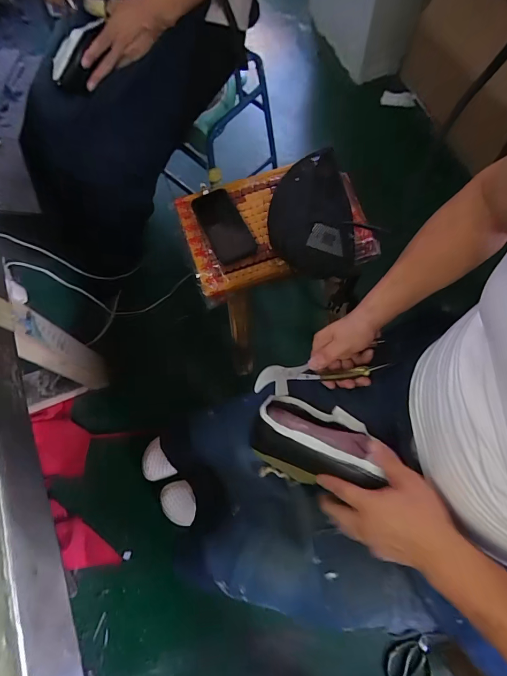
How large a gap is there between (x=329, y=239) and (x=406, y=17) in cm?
96.7

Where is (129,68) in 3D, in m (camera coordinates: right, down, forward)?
(-0.232, -0.506, 0.690)

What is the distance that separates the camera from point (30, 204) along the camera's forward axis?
1.187 meters

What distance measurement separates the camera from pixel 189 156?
3.458ft

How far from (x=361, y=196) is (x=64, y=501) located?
1437mm

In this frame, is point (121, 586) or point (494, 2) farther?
point (494, 2)

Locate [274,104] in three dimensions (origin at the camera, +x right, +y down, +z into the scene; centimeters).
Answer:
(7.7, -82.5, 128.4)

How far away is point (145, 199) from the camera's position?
1.098 meters

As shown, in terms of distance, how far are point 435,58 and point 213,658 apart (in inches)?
68.40

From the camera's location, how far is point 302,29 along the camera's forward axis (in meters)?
1.379

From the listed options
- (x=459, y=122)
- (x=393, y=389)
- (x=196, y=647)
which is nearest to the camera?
(x=393, y=389)

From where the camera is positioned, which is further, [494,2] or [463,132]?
[463,132]

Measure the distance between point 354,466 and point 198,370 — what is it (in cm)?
70.7

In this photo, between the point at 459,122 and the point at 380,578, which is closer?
the point at 380,578

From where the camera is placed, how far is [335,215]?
72.3 centimetres

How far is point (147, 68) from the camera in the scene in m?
0.702

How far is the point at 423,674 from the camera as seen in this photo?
30.20 inches

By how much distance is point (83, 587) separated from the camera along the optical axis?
0.859 metres

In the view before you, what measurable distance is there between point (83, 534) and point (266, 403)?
74.1cm

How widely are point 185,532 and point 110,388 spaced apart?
44.5 cm

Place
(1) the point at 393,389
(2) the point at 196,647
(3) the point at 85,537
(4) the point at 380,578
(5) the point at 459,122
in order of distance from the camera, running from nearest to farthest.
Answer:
(4) the point at 380,578 → (1) the point at 393,389 → (2) the point at 196,647 → (3) the point at 85,537 → (5) the point at 459,122

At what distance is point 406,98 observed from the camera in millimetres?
1253

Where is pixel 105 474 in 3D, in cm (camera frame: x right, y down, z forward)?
(-40.6, 37.6, 96.3)
